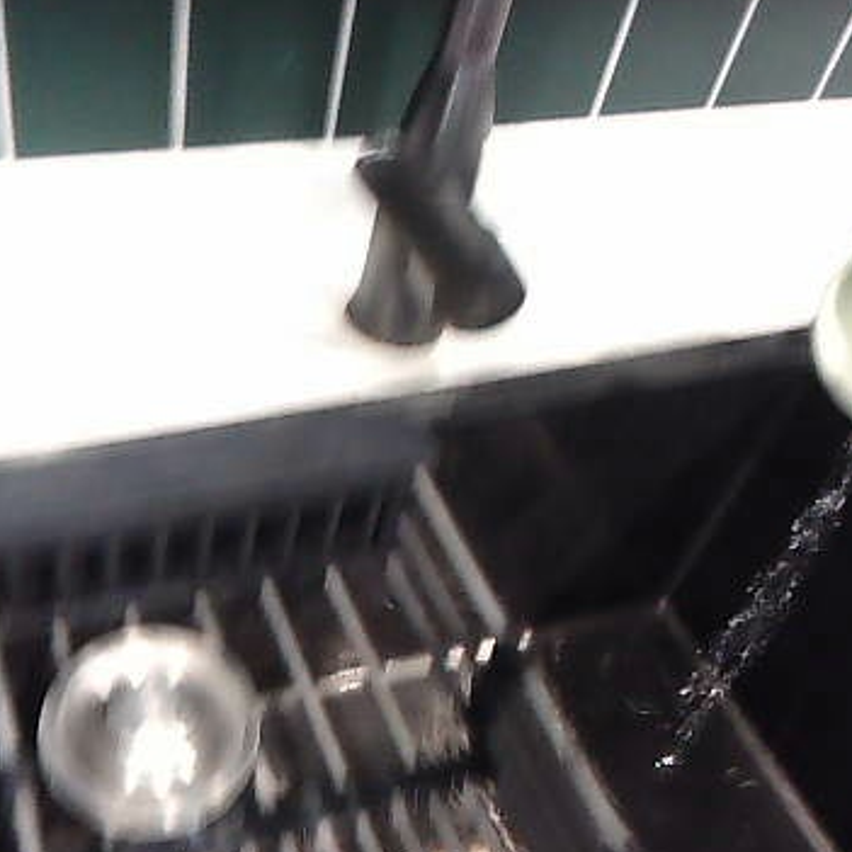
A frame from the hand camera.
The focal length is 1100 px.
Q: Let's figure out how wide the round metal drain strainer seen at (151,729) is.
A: 85 millimetres wide.
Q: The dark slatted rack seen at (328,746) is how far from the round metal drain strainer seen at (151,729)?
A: Best guess: 74 millimetres.
